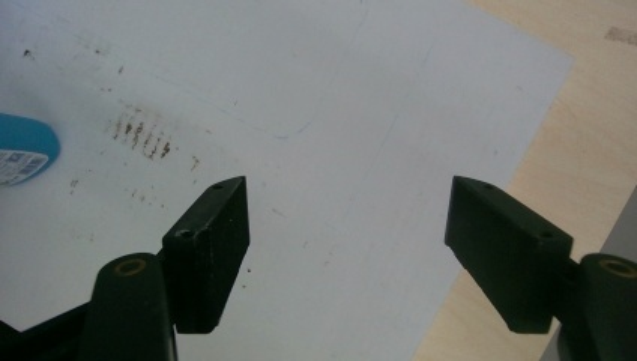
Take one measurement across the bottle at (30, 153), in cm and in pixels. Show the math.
Actual span ≈ 5.9 cm
Edge pixels: (30, 119), (30, 178)
Span in the image = 178 − 119 = 59 px
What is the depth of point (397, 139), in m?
0.32
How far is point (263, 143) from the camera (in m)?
0.32
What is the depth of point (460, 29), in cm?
31.8
